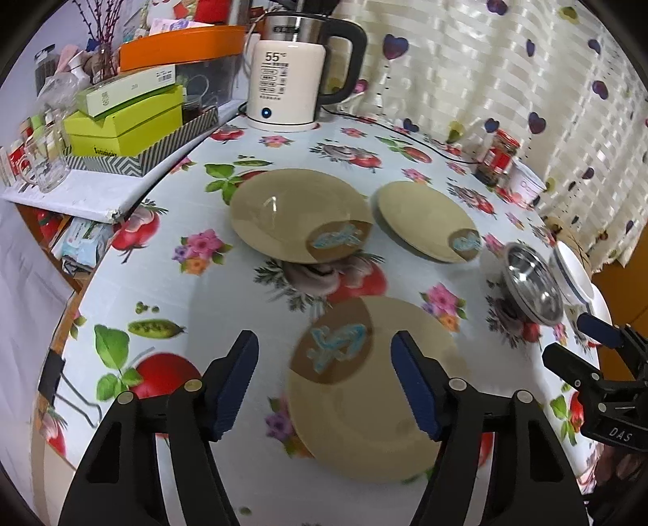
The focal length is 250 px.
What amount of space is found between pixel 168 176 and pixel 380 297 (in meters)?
0.303

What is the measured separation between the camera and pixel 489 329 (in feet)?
0.726

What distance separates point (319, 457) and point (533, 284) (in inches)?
13.37

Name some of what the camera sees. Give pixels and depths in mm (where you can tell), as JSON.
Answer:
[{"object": "glass mug", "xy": [45, 166]}, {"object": "white kettle", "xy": [292, 81], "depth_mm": 325}]

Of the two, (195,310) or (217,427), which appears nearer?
(217,427)

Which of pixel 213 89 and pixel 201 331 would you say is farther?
pixel 213 89

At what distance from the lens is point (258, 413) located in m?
0.148

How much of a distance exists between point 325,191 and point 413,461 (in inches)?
11.04

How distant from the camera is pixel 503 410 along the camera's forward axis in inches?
2.37

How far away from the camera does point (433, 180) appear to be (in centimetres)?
39.1

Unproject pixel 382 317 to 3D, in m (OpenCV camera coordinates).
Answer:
(0.050, 0.038, 0.200)

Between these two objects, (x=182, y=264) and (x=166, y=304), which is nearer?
(x=166, y=304)

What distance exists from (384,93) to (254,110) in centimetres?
30.5

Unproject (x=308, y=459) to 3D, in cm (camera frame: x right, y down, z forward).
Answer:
(-0.9, 12.7, 13.3)

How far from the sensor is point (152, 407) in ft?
0.205

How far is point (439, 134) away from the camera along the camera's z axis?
0.531 meters

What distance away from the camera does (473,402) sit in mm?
62

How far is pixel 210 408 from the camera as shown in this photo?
6.5 centimetres
